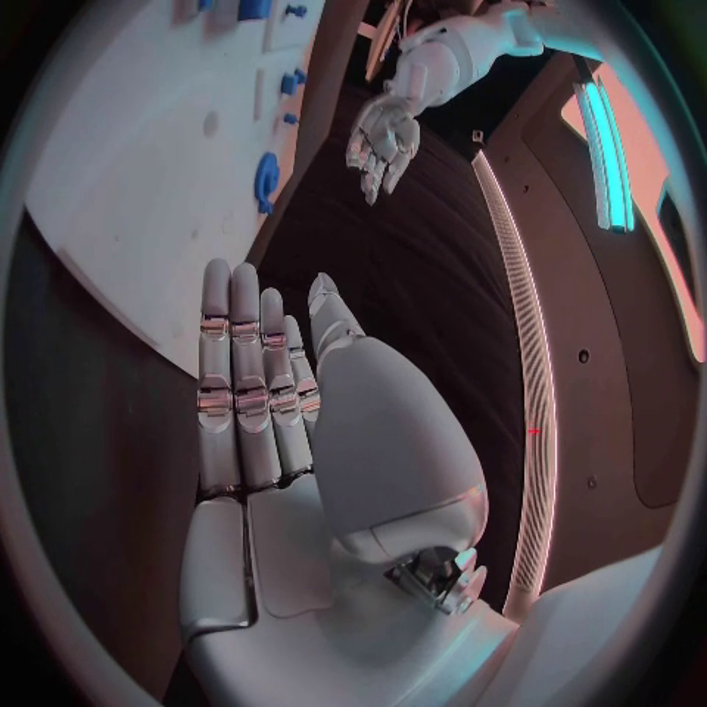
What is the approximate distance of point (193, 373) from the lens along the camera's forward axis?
204mm

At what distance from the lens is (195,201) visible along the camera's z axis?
0.408 ft

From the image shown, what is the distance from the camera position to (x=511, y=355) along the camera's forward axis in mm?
1168
